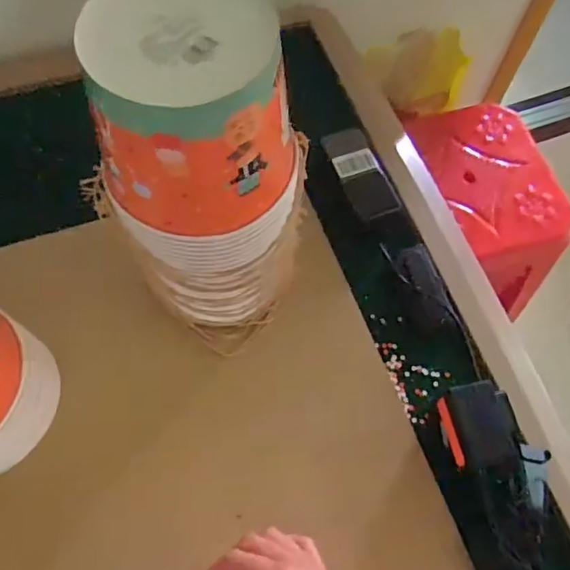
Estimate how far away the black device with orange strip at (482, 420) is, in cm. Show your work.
Opposite edges: (478, 381), (478, 470)
Physical size ≈ 8.8 cm
Size in the image = 470 − 381 = 89 px
Focal length ≈ 540 px
Distance from the camera = focal length × physical size ÷ size in the image = 540 × 8.8 ÷ 89 = 53.4 cm
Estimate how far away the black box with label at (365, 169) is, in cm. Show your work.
Opposite edges: (336, 132), (382, 216)
Physical size ≈ 12.0 cm
Size in the image = √((382 − 336)² + (216 − 132)²) = 96 px
Distance from the camera = focal length × physical size ÷ size in the image = 540 × 12.0 ÷ 96 = 67.5 cm
